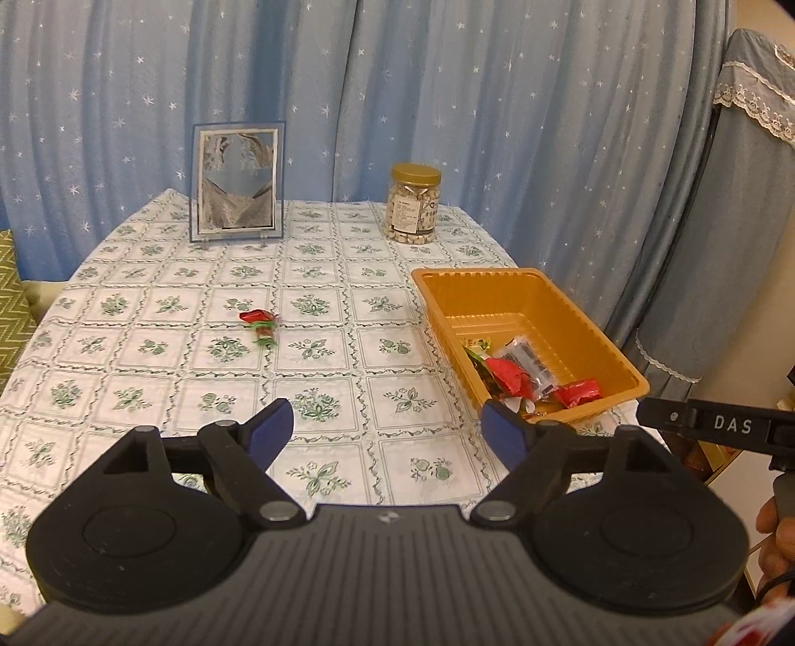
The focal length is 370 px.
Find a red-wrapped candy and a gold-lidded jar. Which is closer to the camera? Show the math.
Red-wrapped candy: at (575, 393), depth ≈ 37.2 cm
Gold-lidded jar: at (412, 202), depth ≈ 65.7 cm
Compare the depths: 37.2 < 65.7
Answer: red-wrapped candy
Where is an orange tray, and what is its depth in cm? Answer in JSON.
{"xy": [470, 303], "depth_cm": 51.8}
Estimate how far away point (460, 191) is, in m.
0.92
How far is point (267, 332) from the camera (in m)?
0.43
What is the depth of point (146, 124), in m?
0.68
